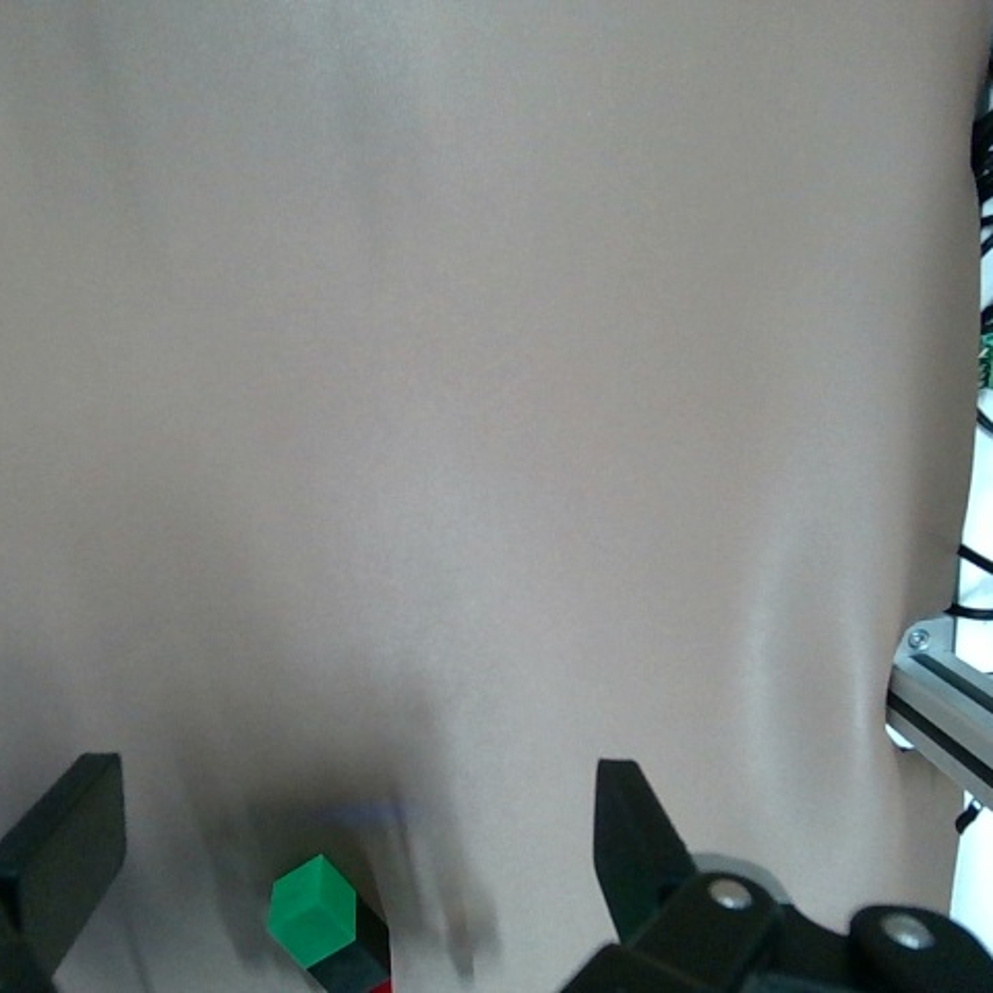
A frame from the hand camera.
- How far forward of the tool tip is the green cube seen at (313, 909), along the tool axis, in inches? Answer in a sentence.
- The axial distance from the jaws to the green cube seen at (313, 909) is 9.6 inches.
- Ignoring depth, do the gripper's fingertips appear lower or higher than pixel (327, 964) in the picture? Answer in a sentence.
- The gripper's fingertips are higher in the picture.
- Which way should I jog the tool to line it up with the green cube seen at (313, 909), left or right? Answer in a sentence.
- To center on the green cube seen at (313, 909), the arm must translate left.
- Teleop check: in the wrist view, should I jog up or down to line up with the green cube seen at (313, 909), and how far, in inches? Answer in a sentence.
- Looking through the wrist camera, the vertical separation between the gripper's forward line and the green cube seen at (313, 909) is 6.8 inches down.
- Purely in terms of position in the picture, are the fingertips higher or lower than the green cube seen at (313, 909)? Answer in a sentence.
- The fingertips are higher in the picture.
